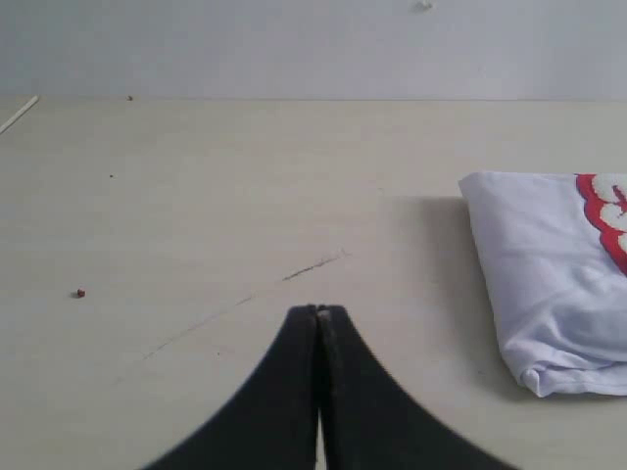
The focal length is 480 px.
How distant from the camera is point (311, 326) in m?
0.10

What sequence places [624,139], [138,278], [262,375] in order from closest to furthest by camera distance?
[262,375], [138,278], [624,139]

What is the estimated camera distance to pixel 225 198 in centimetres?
46.8

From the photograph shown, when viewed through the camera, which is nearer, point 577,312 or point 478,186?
point 577,312

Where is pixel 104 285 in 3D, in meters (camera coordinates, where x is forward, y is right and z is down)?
(0.371, -0.158, 0.055)

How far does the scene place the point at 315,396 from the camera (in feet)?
0.31

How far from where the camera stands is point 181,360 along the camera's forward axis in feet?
1.04

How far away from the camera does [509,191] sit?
0.41 meters

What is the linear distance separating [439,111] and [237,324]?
0.43 meters

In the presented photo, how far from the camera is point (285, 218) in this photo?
44.2 cm

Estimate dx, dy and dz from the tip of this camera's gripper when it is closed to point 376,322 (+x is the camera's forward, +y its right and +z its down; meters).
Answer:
(0.222, 0.044, 0.045)

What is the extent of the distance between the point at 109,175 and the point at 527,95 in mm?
548

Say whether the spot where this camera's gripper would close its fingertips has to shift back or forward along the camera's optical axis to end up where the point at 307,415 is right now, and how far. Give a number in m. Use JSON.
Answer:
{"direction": "back", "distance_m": 0.047}

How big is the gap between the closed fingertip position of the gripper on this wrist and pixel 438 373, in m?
0.22

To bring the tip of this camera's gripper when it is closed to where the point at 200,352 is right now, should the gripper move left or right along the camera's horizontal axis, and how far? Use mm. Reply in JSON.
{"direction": "left", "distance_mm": 75}

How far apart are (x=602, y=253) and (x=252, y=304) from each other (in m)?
0.25

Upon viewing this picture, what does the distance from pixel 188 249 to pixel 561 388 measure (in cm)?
28.7

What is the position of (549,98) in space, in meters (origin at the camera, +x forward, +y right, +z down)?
(0.673, 0.328, -0.159)

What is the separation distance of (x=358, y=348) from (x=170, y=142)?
1.673 feet

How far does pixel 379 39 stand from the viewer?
2.027 feet

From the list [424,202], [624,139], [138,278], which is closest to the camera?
[138,278]

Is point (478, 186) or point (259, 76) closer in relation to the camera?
point (478, 186)

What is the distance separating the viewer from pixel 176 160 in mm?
527

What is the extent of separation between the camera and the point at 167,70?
635 millimetres

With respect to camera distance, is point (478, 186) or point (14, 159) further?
point (14, 159)

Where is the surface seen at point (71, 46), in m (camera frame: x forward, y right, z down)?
(0.611, -0.302, -0.209)

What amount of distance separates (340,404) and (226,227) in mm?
365
